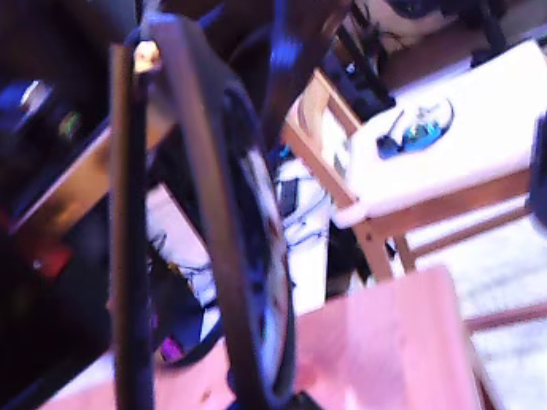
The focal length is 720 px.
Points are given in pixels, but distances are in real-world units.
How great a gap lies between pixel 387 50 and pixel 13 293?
9.958 feet

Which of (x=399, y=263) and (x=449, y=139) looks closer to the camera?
(x=449, y=139)

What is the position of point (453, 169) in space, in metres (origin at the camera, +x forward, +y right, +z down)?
(1.192, 0.294, -0.057)

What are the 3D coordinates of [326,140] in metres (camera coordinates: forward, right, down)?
(1.349, 0.098, -0.119)

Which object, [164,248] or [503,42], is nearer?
[164,248]

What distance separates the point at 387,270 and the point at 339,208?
0.15 metres

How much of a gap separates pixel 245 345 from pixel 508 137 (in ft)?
3.80

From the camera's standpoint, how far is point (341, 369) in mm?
527

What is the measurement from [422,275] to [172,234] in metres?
1.00

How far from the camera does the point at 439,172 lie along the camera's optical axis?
3.955 feet

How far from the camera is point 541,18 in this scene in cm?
256.0

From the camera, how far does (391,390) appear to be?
0.48 meters

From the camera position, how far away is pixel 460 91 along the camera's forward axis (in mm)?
1423

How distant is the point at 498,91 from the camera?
1.33m

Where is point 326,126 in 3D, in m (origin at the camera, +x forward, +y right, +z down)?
(1.414, 0.103, -0.152)

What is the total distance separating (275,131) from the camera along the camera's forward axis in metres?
0.24

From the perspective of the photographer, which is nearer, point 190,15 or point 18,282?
point 18,282

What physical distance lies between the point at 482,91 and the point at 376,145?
0.702 feet

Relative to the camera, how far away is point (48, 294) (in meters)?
0.16

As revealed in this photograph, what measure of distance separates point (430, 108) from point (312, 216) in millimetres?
308

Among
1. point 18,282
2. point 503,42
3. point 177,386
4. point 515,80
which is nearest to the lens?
point 18,282

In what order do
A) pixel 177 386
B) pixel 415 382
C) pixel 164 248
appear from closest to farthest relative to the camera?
pixel 415 382 → pixel 177 386 → pixel 164 248

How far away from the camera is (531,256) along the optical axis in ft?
5.54
